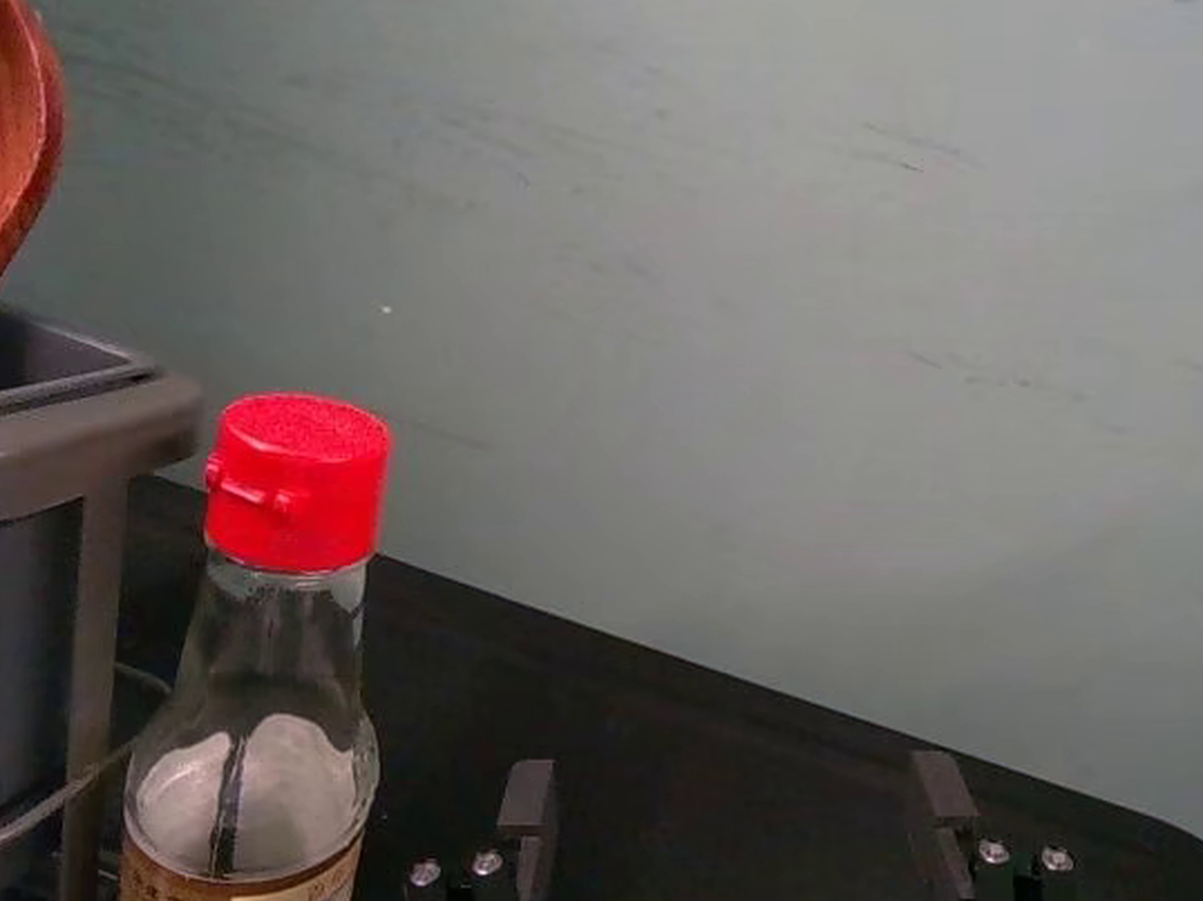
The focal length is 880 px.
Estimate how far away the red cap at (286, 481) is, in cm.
14.5
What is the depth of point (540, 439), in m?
0.734
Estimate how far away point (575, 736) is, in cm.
36.1
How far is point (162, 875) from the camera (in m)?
0.163
